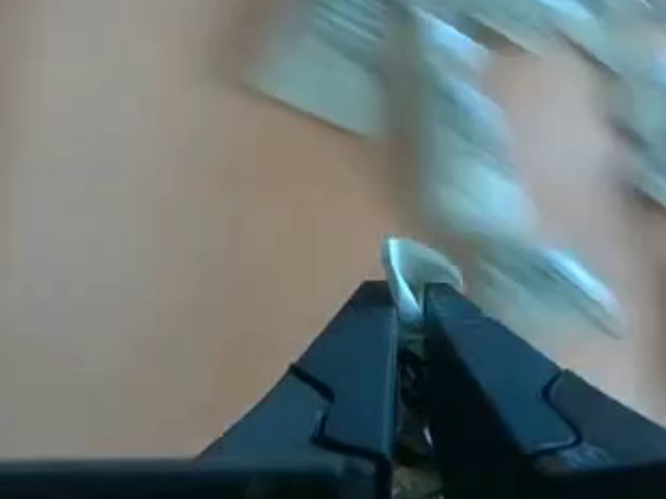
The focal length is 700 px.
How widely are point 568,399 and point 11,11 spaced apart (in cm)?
13.3

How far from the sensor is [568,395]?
72 millimetres

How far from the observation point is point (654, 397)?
0.20m

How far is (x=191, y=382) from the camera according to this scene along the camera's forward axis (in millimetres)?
148

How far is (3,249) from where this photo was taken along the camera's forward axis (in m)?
0.14

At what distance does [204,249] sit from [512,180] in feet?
0.28

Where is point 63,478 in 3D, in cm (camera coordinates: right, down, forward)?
(-1.3, 1.1, 3.6)

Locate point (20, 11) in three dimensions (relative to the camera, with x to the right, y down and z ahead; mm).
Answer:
(-65, -50, 145)

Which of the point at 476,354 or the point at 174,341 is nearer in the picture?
the point at 476,354

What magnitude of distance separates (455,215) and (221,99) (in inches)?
2.53

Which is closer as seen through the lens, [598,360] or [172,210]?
[172,210]

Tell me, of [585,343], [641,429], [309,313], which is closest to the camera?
[641,429]

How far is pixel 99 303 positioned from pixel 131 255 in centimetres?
1.1

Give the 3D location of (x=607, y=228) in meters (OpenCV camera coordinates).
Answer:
(0.082, -0.007, 0.206)

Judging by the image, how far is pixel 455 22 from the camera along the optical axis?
183mm

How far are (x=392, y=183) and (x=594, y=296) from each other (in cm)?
6.5

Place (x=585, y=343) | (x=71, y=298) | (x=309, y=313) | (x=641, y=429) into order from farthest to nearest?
(x=585, y=343) > (x=309, y=313) > (x=71, y=298) > (x=641, y=429)

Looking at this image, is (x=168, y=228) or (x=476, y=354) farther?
(x=168, y=228)

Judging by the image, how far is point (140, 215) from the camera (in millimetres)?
149

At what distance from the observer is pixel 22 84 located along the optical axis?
0.14 meters

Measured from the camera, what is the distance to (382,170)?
0.579ft

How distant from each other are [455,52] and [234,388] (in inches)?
3.84

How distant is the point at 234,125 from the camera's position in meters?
0.16
